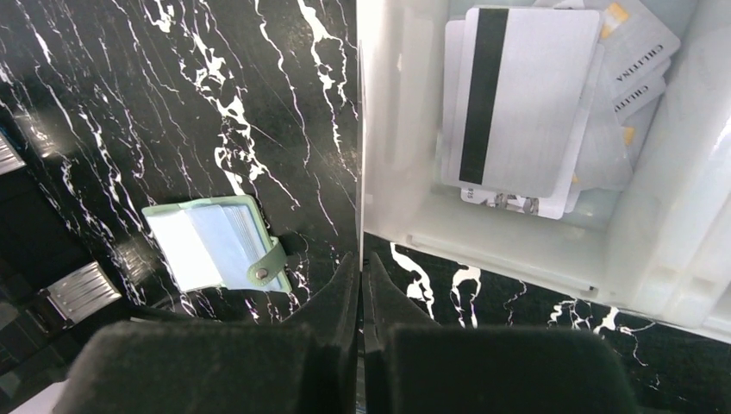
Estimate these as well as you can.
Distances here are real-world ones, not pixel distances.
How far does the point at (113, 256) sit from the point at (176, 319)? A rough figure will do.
Approx. 5 in

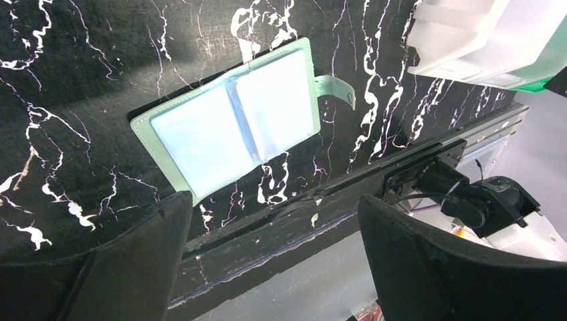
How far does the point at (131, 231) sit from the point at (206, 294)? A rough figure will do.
Approx. 13 in

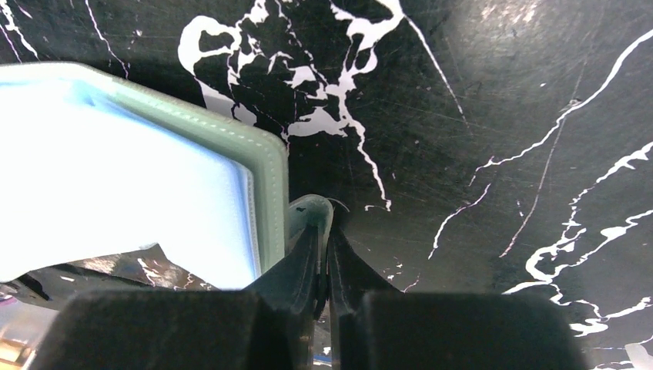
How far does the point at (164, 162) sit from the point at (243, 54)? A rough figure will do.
Approx. 2 in

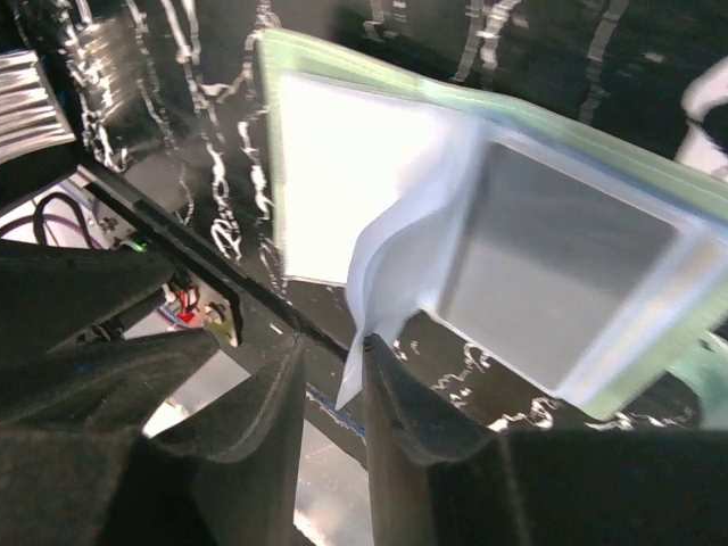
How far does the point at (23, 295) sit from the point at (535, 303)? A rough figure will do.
Approx. 7 in

